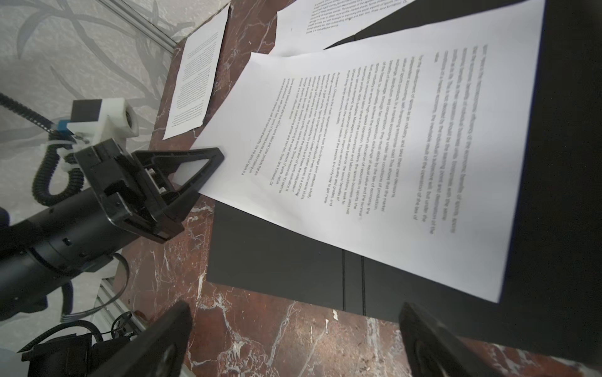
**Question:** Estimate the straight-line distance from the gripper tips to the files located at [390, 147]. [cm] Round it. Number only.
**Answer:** 18

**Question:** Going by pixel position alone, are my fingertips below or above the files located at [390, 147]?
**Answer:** below

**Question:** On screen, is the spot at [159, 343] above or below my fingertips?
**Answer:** below

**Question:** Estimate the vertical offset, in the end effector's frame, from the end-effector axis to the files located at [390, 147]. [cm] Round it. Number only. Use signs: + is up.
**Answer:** 3

